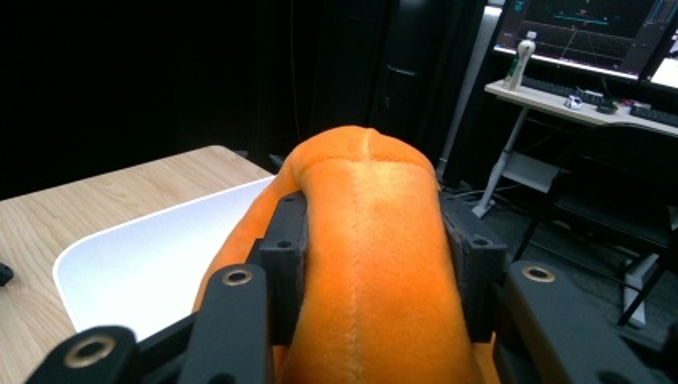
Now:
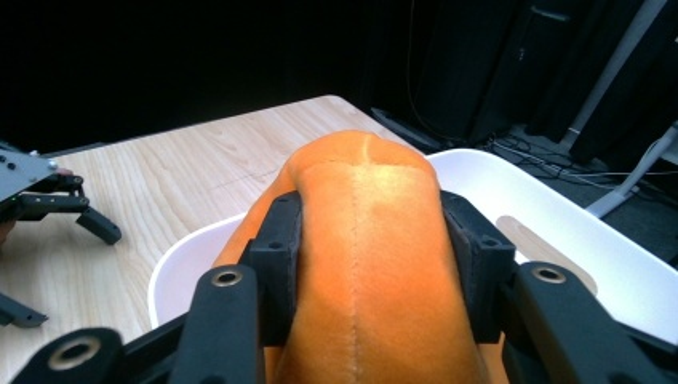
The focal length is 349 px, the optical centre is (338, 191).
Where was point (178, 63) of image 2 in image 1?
[63, 124]
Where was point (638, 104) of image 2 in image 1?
[481, 136]
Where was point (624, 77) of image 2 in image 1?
[468, 116]
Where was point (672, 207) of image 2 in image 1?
[518, 213]
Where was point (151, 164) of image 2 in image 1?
[40, 215]
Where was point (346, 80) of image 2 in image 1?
[241, 132]
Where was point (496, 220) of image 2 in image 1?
hidden
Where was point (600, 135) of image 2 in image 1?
[461, 162]
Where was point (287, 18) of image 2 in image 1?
[176, 79]
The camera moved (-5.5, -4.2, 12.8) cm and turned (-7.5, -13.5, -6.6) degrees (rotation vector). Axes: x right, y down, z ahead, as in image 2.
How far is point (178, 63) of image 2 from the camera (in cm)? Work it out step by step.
Match in image 1: (63, 124)
Lens distortion: small
Corrected for the turn = (63, 124) rotated by (7.5, 13.5, 6.6) degrees = (181, 64)
Disparity in x = 181 - 178 = 3 px, too small to triangulate
Estimated depth ≈ 100.0 cm
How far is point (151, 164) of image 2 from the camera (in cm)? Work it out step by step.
Match in image 1: (40, 215)
Lens distortion: small
Corrected for the turn = (40, 215) rotated by (7.5, 13.5, 6.6) degrees = (161, 144)
Disparity in y = 144 - 164 = -20 px
Pixels from centre = 144 - 191 = -47 px
Depth = (focal length · move down - pixels from centre · move ahead) / disparity = (349 · (-4.2) - (-47) · 12.8) / (-20) = (-1465.8 - (-601.6)) / (-20) = -864.2 / (-20) = 43.2 cm
